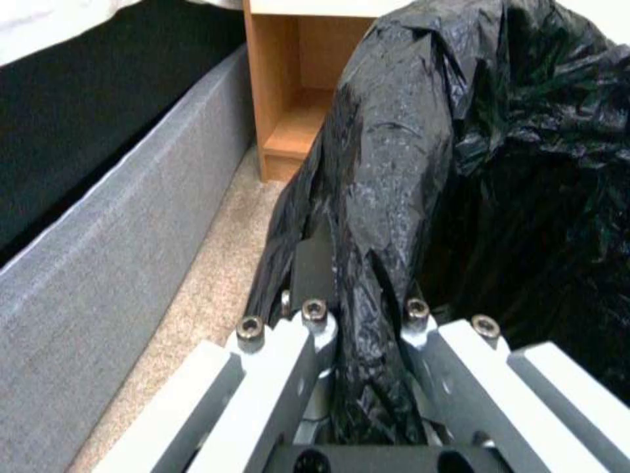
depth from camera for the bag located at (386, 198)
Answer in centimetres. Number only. 10.5
